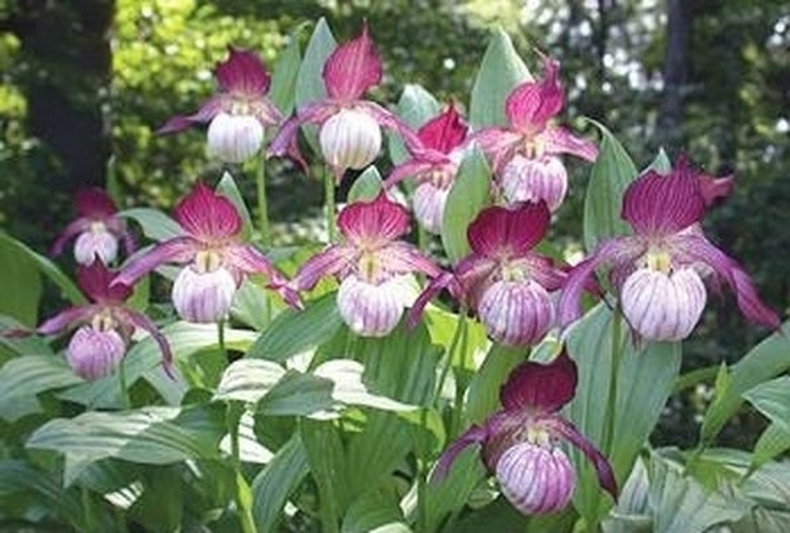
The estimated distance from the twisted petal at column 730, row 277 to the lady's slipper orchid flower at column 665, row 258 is 0.04 m.
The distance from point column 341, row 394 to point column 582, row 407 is 0.16 m.
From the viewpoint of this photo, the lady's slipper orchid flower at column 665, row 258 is 1.23 m away.
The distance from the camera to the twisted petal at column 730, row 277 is 1.22 m.
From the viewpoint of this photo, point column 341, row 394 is 1.27 m away.
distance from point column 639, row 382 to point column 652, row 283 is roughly 0.12 m
